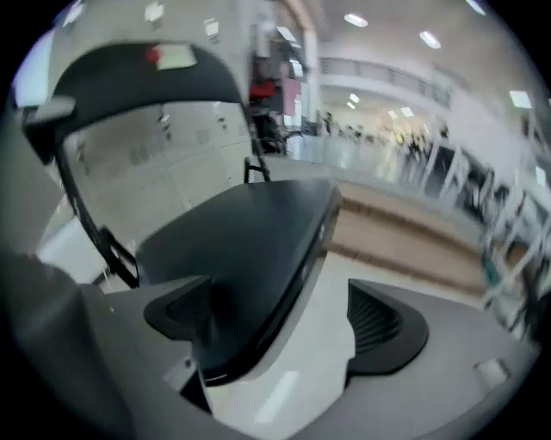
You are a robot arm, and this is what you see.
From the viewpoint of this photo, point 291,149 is 162.7 cm away.
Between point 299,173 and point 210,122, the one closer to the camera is point 210,122.
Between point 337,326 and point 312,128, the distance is 537.3 cm.
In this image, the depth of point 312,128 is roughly 415.7 cm.
